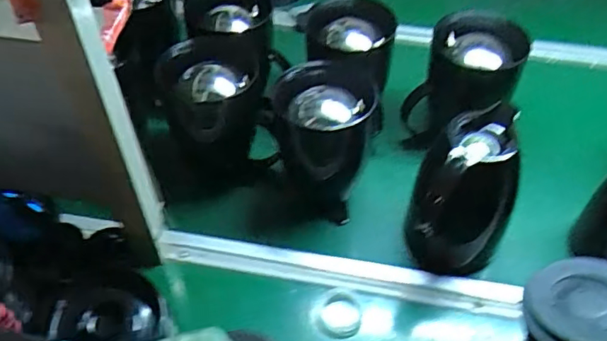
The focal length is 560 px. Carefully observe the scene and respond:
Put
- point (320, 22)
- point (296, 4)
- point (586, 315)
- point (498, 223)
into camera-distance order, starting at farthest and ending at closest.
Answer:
1. point (296, 4)
2. point (320, 22)
3. point (498, 223)
4. point (586, 315)

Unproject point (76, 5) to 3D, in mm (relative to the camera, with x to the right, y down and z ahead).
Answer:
(-188, -137, 466)

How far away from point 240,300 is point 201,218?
17.3 cm

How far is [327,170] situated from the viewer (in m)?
0.769

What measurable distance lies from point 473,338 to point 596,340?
16.8 cm

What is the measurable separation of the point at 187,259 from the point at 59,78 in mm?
289

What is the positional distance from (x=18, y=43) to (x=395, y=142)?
1.748 feet

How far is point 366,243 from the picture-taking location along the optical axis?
2.435 feet

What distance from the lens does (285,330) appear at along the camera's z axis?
669mm

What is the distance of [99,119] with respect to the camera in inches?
23.93

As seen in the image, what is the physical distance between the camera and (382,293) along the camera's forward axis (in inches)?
27.48

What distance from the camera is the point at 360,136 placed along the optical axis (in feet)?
2.462

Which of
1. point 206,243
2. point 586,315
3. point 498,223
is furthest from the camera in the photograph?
point 206,243

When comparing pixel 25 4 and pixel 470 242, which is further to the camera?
pixel 470 242

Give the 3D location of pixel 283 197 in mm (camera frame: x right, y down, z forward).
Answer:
(-28, 37, 787)

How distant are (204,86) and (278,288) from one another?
274 millimetres

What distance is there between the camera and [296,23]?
1.058 meters

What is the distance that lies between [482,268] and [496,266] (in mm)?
20

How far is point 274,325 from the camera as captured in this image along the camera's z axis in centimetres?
67.3

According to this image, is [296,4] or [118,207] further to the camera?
[296,4]

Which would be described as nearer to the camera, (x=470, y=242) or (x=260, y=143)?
(x=470, y=242)

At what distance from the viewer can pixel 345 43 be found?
2.570ft

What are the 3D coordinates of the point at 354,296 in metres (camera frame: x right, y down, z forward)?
(0.062, 0.156, 0.695)
